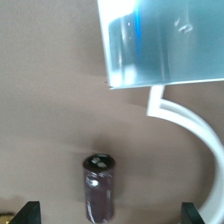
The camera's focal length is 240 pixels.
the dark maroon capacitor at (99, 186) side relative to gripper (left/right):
left
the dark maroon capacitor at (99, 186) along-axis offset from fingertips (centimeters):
5.1
